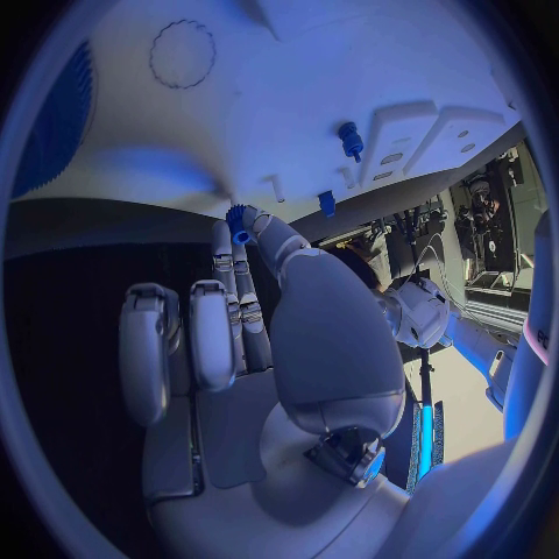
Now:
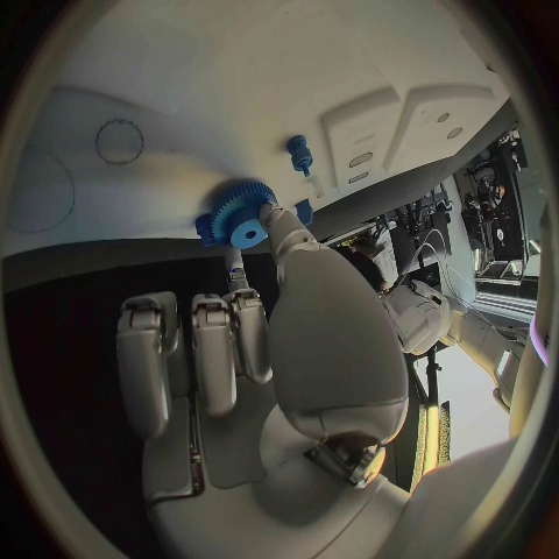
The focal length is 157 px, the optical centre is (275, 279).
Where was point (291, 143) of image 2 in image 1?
[344, 130]
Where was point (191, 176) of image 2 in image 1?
[244, 134]
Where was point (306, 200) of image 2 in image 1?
[330, 192]
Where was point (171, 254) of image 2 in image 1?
[181, 235]
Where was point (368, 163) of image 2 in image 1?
[395, 163]
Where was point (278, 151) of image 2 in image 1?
[331, 135]
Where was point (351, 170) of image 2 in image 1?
[380, 167]
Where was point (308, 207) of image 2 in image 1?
[331, 198]
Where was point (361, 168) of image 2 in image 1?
[388, 167]
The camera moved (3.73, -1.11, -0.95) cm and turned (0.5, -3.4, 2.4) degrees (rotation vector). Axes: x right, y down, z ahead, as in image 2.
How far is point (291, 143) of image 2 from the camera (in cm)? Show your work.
In image 1: (344, 130)
Lens distortion: too large to triangulate
Estimated depth ~ 8.7 cm
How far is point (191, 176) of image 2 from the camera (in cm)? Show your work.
In image 1: (244, 134)
Lens distortion: too large to triangulate
Estimated depth ~ 8.3 cm
